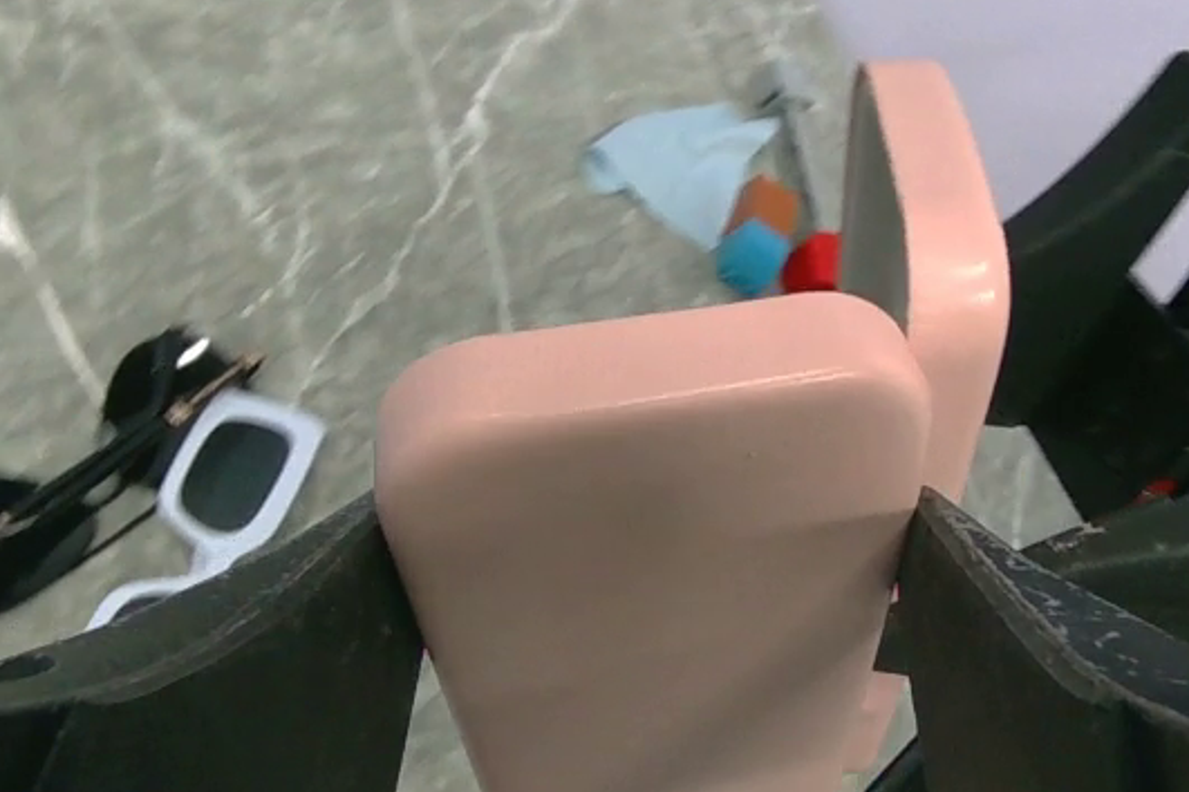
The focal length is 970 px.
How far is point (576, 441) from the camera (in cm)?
11.1
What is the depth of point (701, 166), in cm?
62.8
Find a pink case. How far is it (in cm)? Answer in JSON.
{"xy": [648, 488], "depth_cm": 11.8}
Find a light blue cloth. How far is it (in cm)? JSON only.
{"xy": [672, 155], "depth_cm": 61.5}
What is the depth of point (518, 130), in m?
0.551
